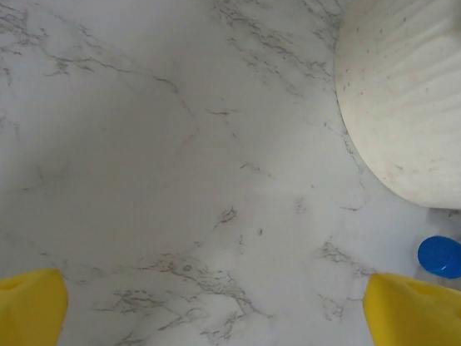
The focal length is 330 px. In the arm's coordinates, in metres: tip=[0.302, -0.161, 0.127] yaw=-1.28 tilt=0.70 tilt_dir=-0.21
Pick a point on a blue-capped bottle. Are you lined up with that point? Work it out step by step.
Blue-capped bottle: at (447, 258)
Going straight down, the gripper lands at: (146, 248)
Gap right in the image ~ 0.221 m
Gap up in the image ~ -0.011 m
Image right, in the arm's axes = (cos(yaw), sin(yaw)) = (cos(-1.28), sin(-1.28)) = (0.287, -0.958)
Image up, in the arm's axes = (-sin(yaw), cos(yaw)) = (0.958, 0.287)
Move = gap right * image right + gap up * image up = 0.221 * (0.287, -0.958) + (-0.011) * (0.958, 0.287) = (0.053, -0.215) m
New position = tip + move = (0.302, -0.161) + (0.053, -0.215) = (0.355, -0.376) m
Distance to move = sqrt(0.053**2 + (-0.215)**2) = 0.221 m
Lined up (within 0.02 m)? 0.221 >= 0.02, so no
